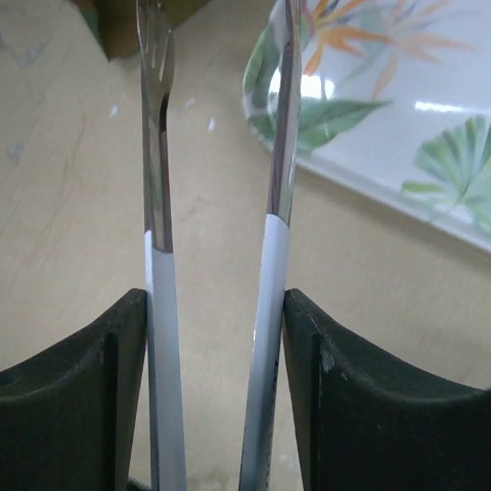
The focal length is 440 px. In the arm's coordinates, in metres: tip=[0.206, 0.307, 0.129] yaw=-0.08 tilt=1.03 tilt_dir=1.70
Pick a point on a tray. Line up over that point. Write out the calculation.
Tray: pixel (472, 115)
Going straight down, the gripper lands at: (282, 296)
Offset right in the image ≈ 0.104 m
Offset up in the image ≈ 0.094 m
Image right, in the arm's axes = (cos(yaw), sin(yaw)) = (cos(-0.08), sin(-0.08)) = (0.997, -0.080)
Image up, in the arm's axes = (-sin(yaw), cos(yaw)) = (0.080, 0.997)
Move = offset right × image right + offset up × image up = 0.104 × (0.997, -0.080) + 0.094 × (0.080, 0.997) = (0.111, 0.085) m
Target = tip + move = (0.206, 0.307) + (0.111, 0.085) = (0.317, 0.392) m
Distance to move = √(0.111² + 0.085²) = 0.140 m
Lined up before moving (within 0.02 m)? 0.140 ≥ 0.02, so no
